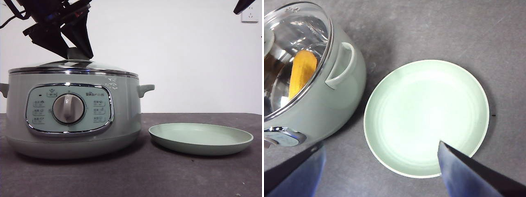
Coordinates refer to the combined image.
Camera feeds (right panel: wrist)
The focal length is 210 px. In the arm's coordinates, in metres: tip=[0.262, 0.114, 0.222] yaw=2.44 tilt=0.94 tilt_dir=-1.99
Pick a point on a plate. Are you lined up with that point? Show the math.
Plate: at (426, 118)
Where the gripper would land if lowered straight down: (429, 191)
Error right in the picture ≈ 0.008 m
Error up in the picture ≈ 0.114 m
Picture right, in the arm's axes = (cos(yaw), sin(yaw)) = (cos(2.44), sin(2.44)) = (-0.764, 0.645)
Picture up, in the arm's axes = (-sin(yaw), cos(yaw)) = (-0.645, -0.764)
Move = error right × picture right + error up × picture up = 0.008 × (-0.764, 0.645) + 0.114 × (-0.645, -0.764) = (-0.080, -0.082) m
Goal = tip + move = (0.262, 0.114) + (-0.080, -0.082) = (0.182, 0.032) m
Length of the move = √((-0.080)² + (-0.082)²) = 0.115 m
Lined up (within 0.02 m)? 0.115 ≥ 0.02, so no
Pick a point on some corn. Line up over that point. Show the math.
Corn: at (303, 74)
Where the gripper would land if lowered straight down: (429, 191)
Error right in the picture ≈ -0.202 m
Error up in the picture ≈ 0.200 m
Picture right, in the arm's axes = (cos(yaw), sin(yaw)) = (cos(2.44), sin(2.44)) = (-0.764, 0.645)
Picture up, in the arm's axes = (-sin(yaw), cos(yaw)) = (-0.645, -0.764)
Move = error right × picture right + error up × picture up = -0.202 × (-0.764, 0.645) + 0.200 × (-0.645, -0.764) = (0.025, -0.283) m
Goal = tip + move = (0.262, 0.114) + (0.025, -0.283) = (0.287, -0.169) m
Length of the move = √(0.025² + (-0.283)²) = 0.284 m
Lined up already (within 0.02 m)? 0.284 ≥ 0.02, so no
